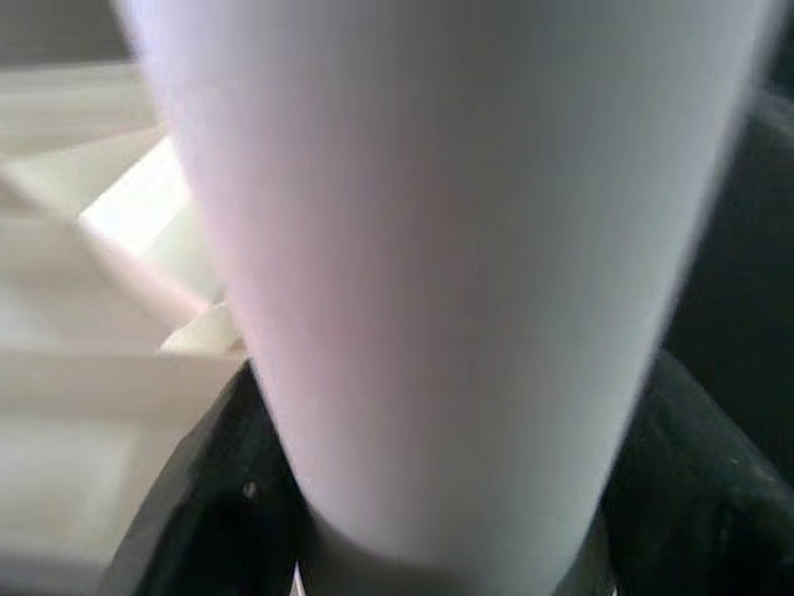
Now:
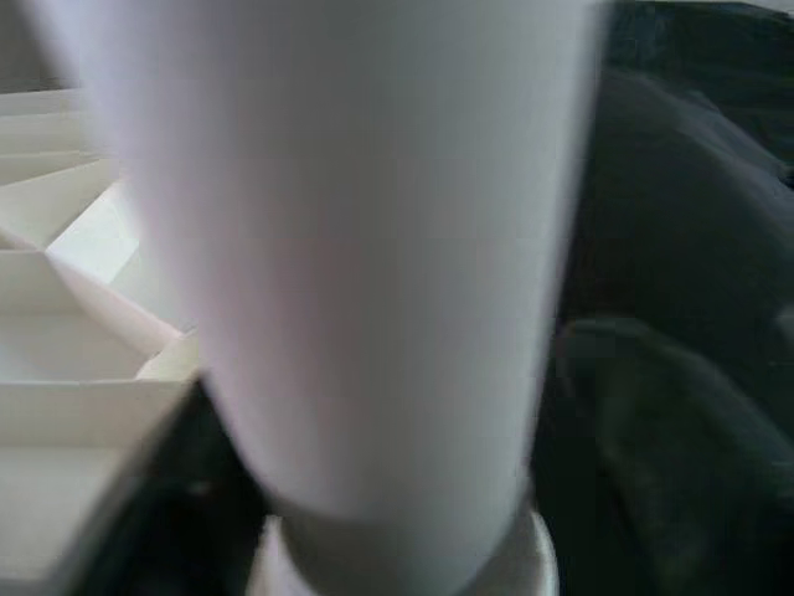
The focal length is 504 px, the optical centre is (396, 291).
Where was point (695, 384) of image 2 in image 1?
on the gripper
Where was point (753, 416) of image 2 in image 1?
on the gripper
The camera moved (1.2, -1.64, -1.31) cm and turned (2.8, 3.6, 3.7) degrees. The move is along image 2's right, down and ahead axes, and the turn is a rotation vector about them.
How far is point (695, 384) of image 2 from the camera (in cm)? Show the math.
Match in image 1: it moves with the camera, so can't triangulate
Depth by eye ≈ 6.8 cm
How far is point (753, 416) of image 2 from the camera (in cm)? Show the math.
Match in image 1: it moves with the camera, so can't triangulate
Depth by eye ≈ 6.6 cm
